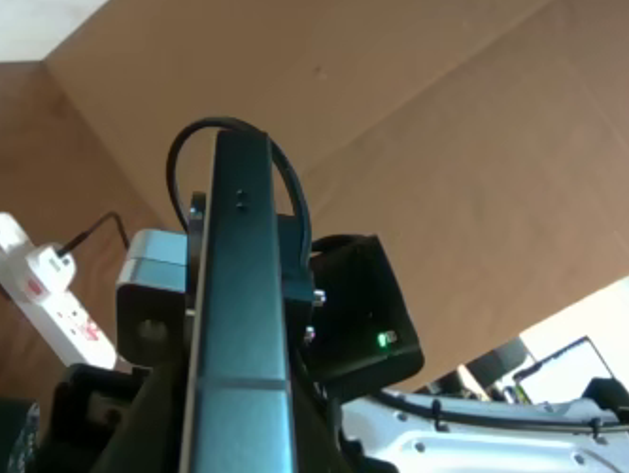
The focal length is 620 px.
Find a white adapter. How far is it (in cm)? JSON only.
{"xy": [34, 273], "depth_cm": 59.8}
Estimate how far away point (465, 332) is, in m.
0.950
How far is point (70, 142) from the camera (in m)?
0.957
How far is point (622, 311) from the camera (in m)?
3.495
